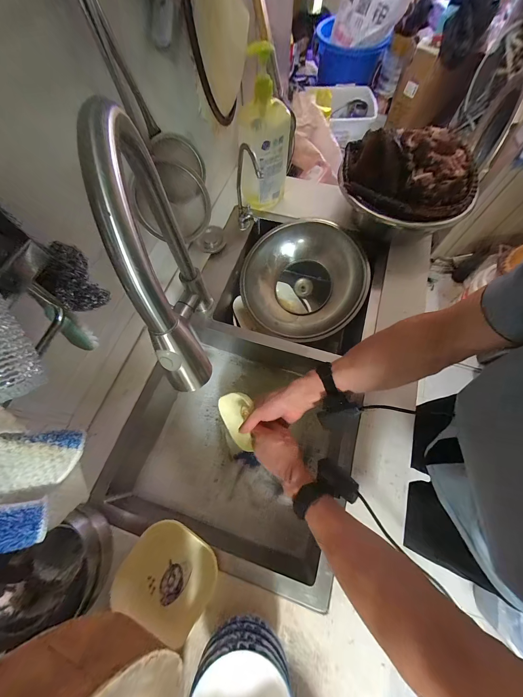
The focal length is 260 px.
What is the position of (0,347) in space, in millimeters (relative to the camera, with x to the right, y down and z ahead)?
(-138, -1, 137)

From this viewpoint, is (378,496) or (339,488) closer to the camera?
(339,488)

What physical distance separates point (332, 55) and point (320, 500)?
2.360m

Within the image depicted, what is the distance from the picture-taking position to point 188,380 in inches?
11.56

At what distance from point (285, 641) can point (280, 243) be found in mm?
766

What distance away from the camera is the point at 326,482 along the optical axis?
405 mm

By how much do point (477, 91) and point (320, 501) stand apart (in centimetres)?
268.2

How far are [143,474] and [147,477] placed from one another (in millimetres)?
13

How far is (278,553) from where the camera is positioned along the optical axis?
1.683ft

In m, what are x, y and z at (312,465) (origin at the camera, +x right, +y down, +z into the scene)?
(0.115, 0.264, 0.583)

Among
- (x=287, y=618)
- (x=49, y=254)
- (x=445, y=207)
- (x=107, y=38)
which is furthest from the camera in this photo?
(x=445, y=207)

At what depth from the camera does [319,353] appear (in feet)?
1.800

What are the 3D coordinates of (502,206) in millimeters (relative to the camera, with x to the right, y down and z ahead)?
(1045, -617, 1119)

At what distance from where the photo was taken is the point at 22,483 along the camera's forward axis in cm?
20.4

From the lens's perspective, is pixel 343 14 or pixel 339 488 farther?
pixel 343 14

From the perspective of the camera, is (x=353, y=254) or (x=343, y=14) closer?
(x=353, y=254)

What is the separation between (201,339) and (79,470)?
439mm

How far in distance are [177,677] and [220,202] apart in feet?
2.933

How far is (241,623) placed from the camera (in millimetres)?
342

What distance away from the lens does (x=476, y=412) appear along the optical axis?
0.901ft

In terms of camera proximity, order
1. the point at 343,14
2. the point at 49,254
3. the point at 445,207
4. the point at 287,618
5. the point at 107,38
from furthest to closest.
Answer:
1. the point at 343,14
2. the point at 445,207
3. the point at 287,618
4. the point at 107,38
5. the point at 49,254

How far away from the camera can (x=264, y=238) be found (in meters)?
0.670

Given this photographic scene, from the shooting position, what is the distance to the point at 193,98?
19.85 inches
